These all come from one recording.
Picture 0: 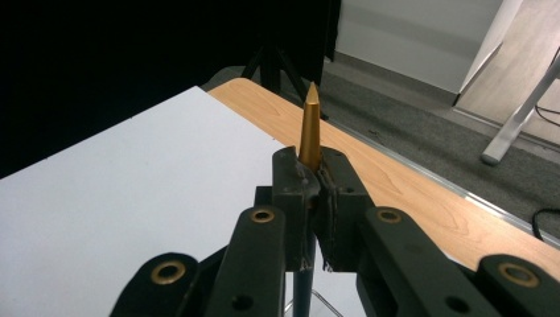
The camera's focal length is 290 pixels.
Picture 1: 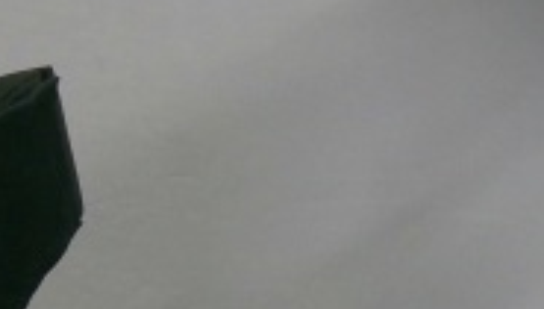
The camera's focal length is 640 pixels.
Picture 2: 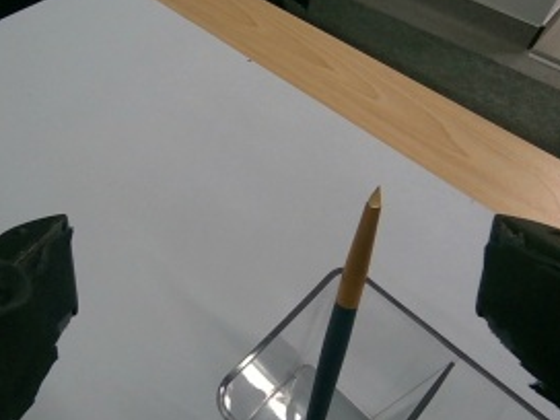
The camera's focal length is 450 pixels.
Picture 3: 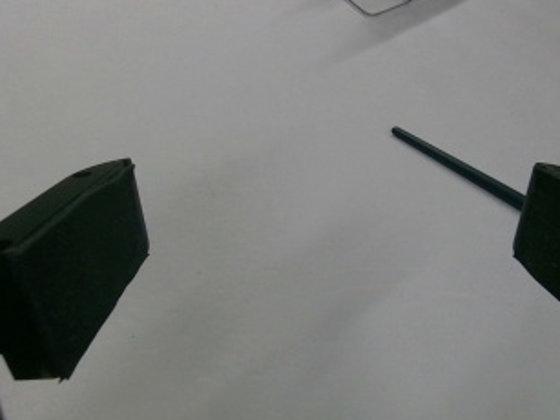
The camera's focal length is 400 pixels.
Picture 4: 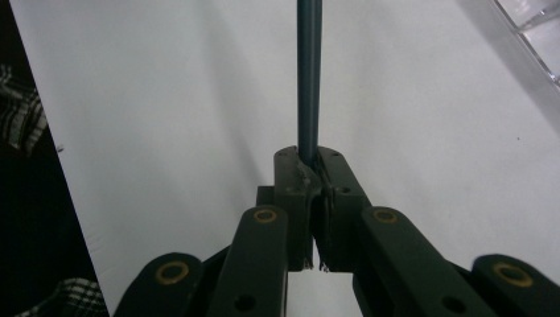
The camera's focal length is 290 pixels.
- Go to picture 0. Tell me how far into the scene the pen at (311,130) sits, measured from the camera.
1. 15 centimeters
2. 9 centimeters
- 2. 9 centimeters
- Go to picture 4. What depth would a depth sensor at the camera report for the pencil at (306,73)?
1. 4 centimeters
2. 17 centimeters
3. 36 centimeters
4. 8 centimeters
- 4. 8 centimeters
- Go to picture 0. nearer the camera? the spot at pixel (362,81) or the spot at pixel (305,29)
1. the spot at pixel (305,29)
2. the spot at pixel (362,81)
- 1. the spot at pixel (305,29)
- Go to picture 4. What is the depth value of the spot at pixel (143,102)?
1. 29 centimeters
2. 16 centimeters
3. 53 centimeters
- 2. 16 centimeters
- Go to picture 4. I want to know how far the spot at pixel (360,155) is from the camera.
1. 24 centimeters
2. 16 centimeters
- 2. 16 centimeters
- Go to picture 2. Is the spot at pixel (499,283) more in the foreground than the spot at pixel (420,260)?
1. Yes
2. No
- 1. Yes
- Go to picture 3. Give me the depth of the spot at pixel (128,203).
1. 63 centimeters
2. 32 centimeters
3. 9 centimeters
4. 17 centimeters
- 3. 9 centimeters
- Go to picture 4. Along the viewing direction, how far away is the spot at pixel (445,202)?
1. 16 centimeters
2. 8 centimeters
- 1. 16 centimeters
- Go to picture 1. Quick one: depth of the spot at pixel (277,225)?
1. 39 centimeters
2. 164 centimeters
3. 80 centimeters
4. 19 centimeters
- 4. 19 centimeters
